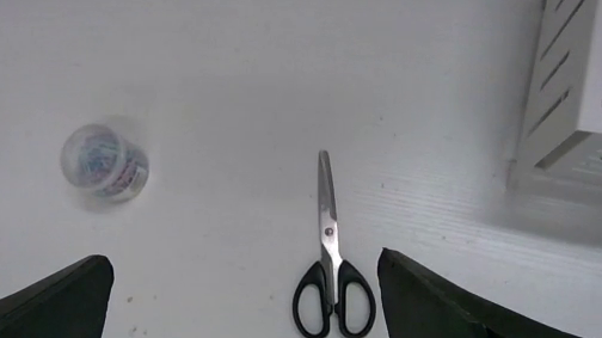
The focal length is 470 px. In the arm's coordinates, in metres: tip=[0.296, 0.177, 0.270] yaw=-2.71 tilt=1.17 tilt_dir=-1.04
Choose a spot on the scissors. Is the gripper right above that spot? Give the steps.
Scissors: pixel (331, 275)
Spot straight below the gripper: (325, 309)
Error right in the image ≈ 0.006 m
Error up in the image ≈ 0.027 m
Image right, in the arm's axes = (cos(yaw), sin(yaw)) = (cos(-2.71), sin(-2.71)) = (-0.908, -0.418)
Image up, in the arm's axes = (-sin(yaw), cos(yaw)) = (0.418, -0.908)
Move = error right * image right + error up * image up = 0.006 * (-0.908, -0.418) + 0.027 * (0.418, -0.908) = (0.006, -0.027) m
Target = tip + move = (0.296, 0.177) + (0.006, -0.027) = (0.302, 0.150) m
Distance to move = sqrt(0.006^2 + (-0.027)^2) = 0.028 m
Lined up (within 0.02 m)? 0.028 >= 0.02, so no
